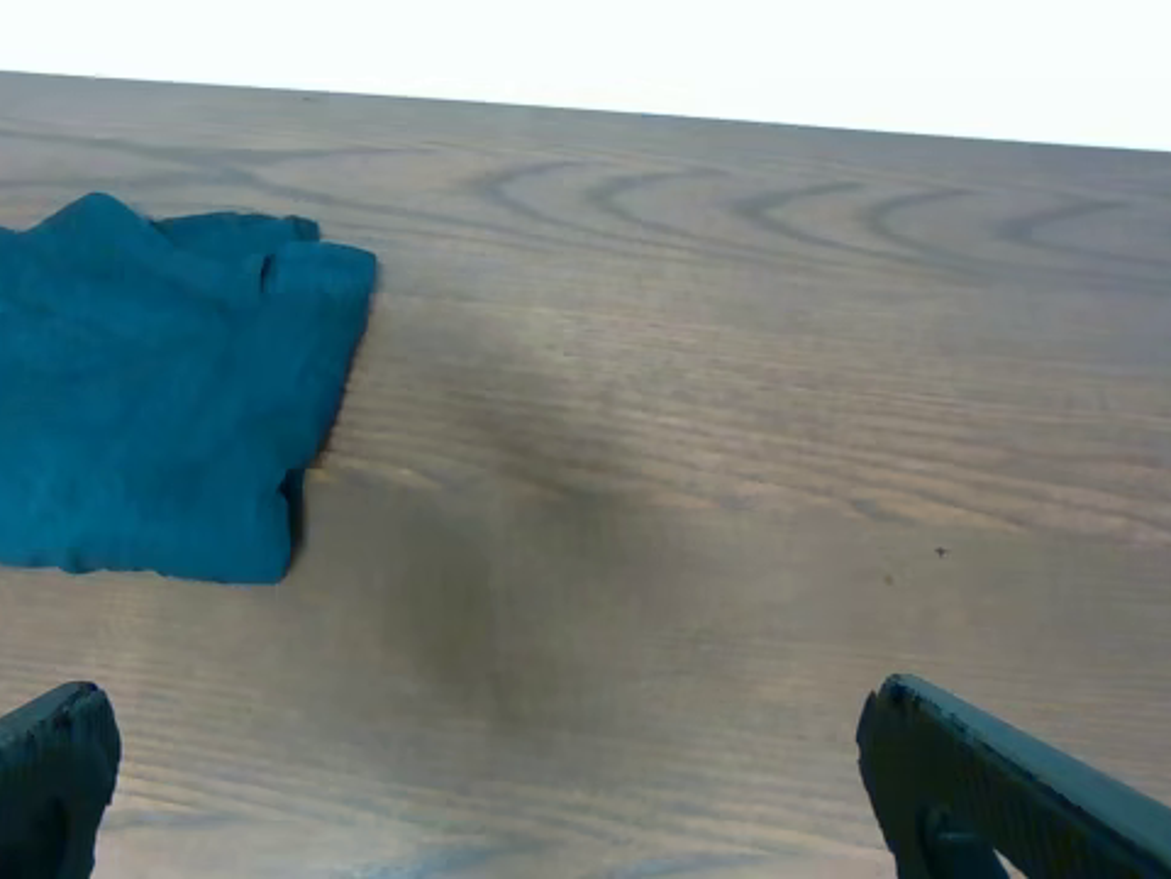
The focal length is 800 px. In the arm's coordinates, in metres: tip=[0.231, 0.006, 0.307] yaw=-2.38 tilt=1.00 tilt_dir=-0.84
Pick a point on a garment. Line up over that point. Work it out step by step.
Garment: at (71, 423)
Where the gripper would land: (455, 864)
Gap right in the picture ≈ -0.214 m
Gap up in the picture ≈ 0.205 m
Picture right, in the arm's axes = (cos(yaw), sin(yaw)) = (cos(-2.38), sin(-2.38)) = (-0.724, -0.690)
Picture up, in the arm's axes = (-sin(yaw), cos(yaw)) = (0.690, -0.724)
Move = gap right × picture right + gap up × picture up = -0.214 × (-0.724, -0.690) + 0.205 × (0.690, -0.724) = (0.296, -0.001) m
Target = tip + move = (0.231, 0.006) + (0.296, -0.001) = (0.527, 0.005) m
Distance to move = √(0.296² + (-0.001)²) = 0.296 m
Lined up already (within 0.02 m)? 0.296 ≥ 0.02, so no
